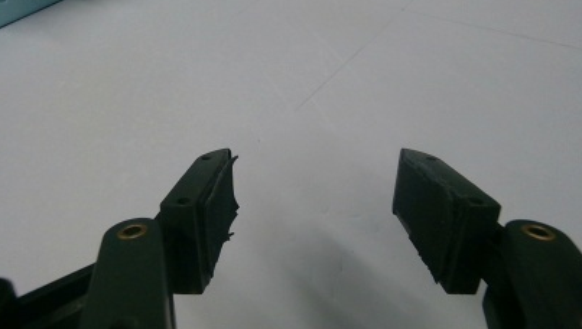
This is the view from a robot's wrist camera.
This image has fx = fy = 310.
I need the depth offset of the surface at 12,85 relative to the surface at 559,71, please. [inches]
~2.1 inches
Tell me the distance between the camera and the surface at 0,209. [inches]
~6.3 inches
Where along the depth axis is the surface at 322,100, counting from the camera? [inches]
~7.3 inches
